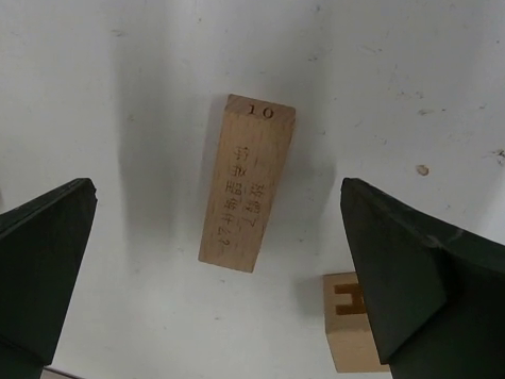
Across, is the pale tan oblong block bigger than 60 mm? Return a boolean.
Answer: false
